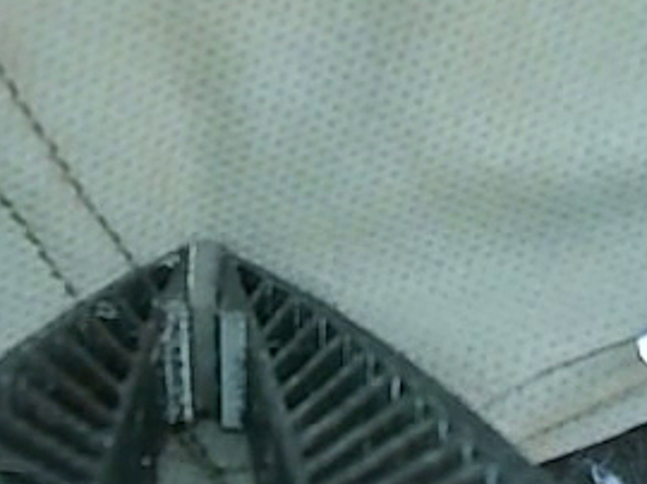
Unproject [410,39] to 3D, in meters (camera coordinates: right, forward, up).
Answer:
(0.011, 0.138, 0.026)

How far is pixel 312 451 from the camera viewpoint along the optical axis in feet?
0.37

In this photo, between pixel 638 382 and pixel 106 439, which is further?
pixel 638 382

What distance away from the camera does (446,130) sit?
0.460 feet

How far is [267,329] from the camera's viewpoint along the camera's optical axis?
0.13 metres

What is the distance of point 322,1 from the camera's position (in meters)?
0.14

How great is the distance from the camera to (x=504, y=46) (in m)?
0.14

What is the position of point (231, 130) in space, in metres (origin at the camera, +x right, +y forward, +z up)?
(-0.012, 0.139, 0.014)

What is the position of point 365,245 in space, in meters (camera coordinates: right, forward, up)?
(0.006, 0.146, 0.000)

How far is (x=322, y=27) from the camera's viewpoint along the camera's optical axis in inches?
5.33

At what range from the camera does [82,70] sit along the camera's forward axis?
0.446 ft

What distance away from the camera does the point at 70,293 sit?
0.14 metres

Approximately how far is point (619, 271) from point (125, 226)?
0.07 metres

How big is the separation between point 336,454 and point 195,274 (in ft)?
0.13

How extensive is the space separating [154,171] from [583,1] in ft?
0.20

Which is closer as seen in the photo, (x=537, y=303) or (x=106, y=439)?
(x=106, y=439)

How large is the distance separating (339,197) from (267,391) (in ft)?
0.10

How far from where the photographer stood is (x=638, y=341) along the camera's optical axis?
0.15 meters

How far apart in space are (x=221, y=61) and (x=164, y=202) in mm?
20
